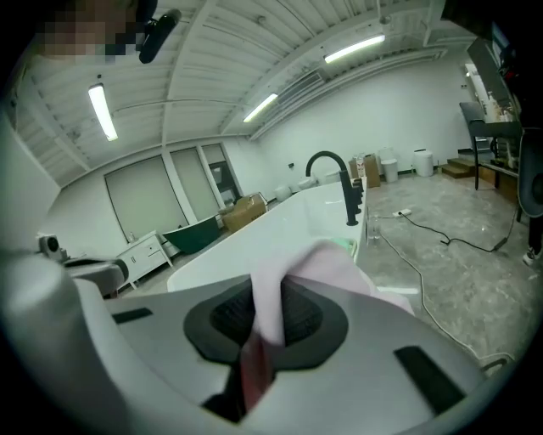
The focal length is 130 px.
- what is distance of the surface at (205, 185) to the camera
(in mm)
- 3468 millimeters
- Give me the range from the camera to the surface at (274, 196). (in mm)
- 4937 millimeters
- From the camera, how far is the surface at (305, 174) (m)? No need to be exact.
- 3.99 meters
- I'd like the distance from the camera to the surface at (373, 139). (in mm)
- 2333 millimeters
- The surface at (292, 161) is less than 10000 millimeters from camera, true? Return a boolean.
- true
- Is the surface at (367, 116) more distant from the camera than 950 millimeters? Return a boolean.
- true
